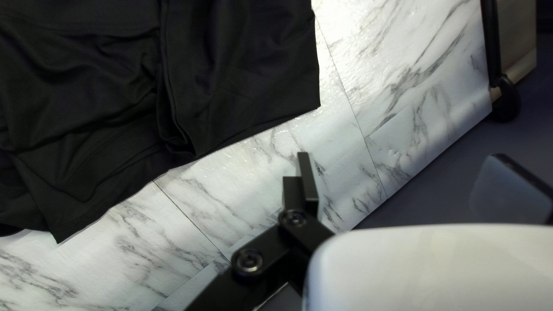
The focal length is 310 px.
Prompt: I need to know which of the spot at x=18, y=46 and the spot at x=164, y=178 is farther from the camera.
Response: Looks like the spot at x=164, y=178.

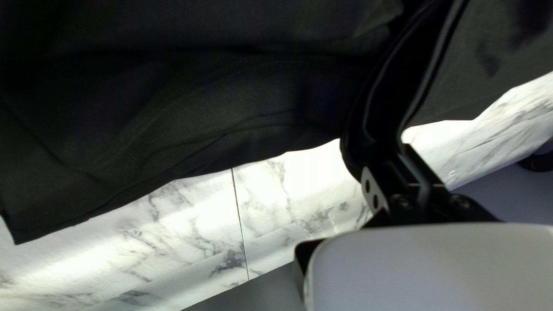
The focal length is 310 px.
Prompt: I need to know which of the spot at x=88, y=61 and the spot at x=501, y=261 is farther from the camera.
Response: Looks like the spot at x=88, y=61.

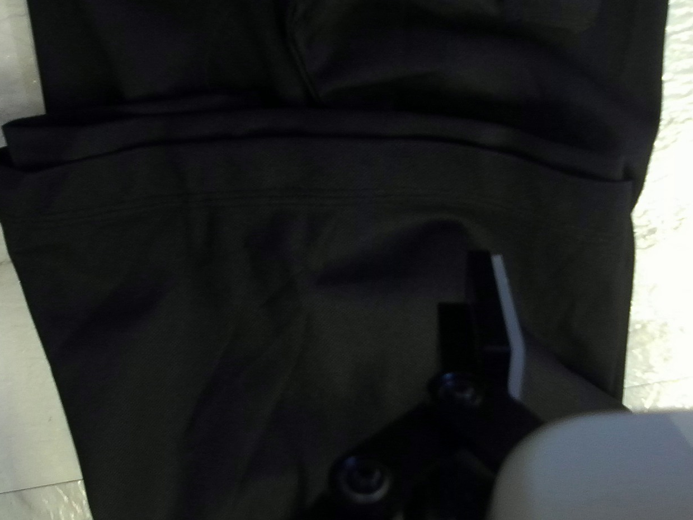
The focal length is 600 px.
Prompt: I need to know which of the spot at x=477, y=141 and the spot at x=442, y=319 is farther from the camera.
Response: Looks like the spot at x=477, y=141.

